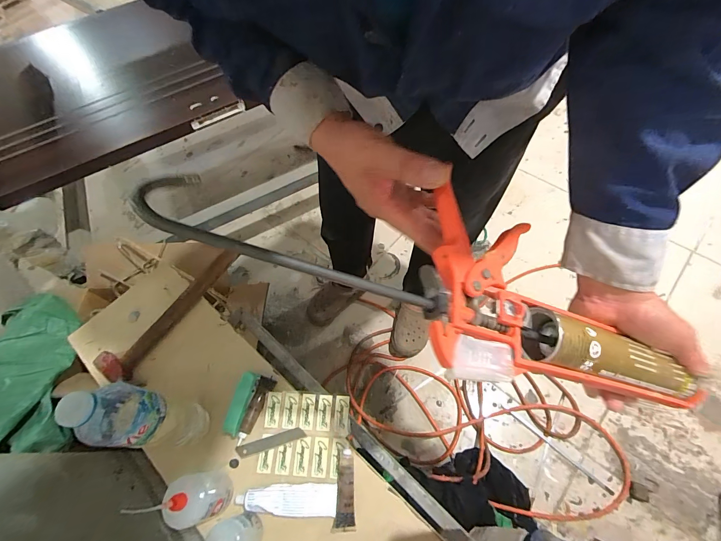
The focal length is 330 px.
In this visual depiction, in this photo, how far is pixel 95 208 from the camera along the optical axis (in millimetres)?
1220

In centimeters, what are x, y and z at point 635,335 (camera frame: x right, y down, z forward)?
(26.1, 6.1, 31.5)

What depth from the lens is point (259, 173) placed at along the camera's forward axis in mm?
1464

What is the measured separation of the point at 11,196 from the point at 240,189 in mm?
729

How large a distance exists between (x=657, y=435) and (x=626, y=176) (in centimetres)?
99.2

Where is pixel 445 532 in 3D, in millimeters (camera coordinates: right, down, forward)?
(117, 362, 458)

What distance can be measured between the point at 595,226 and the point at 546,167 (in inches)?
45.72

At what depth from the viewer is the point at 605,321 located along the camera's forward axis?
32.8cm

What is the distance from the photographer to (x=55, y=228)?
2.960 ft

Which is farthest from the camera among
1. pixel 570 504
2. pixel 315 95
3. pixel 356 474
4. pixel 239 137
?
pixel 239 137

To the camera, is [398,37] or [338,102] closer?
[398,37]

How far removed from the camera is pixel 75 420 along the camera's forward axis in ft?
1.047

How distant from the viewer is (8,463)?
0.486m

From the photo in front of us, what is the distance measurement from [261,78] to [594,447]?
1116 millimetres

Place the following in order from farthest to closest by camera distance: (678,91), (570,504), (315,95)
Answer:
1. (570,504)
2. (315,95)
3. (678,91)

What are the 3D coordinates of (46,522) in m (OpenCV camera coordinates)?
(-0.441, 0.354, 0.467)

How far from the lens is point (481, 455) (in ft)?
2.784

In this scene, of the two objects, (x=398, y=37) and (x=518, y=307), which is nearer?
(x=398, y=37)

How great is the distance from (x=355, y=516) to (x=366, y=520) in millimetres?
16

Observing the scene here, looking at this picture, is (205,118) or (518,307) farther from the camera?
(205,118)

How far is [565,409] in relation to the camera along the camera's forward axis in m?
0.934

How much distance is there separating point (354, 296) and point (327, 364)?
0.753 ft

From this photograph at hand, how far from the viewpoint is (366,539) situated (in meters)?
0.427
